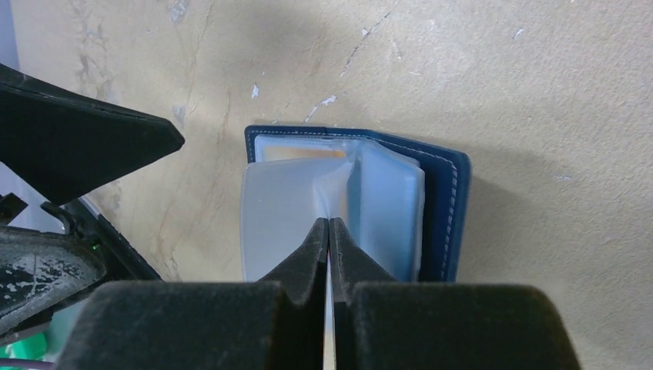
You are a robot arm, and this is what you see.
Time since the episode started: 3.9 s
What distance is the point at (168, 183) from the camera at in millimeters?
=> 284 mm
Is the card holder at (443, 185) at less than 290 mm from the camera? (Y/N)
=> Y
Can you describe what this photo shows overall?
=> A dark blue wallet-like item with pale, translucent plastic sleeves sits open on a beige, scuffed surface. Black gripper fingers reach in from the bottom of the view, with their tips meeting over the sleeves. At the left edge there are more dark parts, along with a bit of bright green in the lower corner.
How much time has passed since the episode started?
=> 3.9 seconds
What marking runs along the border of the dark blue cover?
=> A line of light-coloured stitching runs along its border.
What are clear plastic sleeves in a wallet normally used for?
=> They are normally used to hold and protect cards or photos.
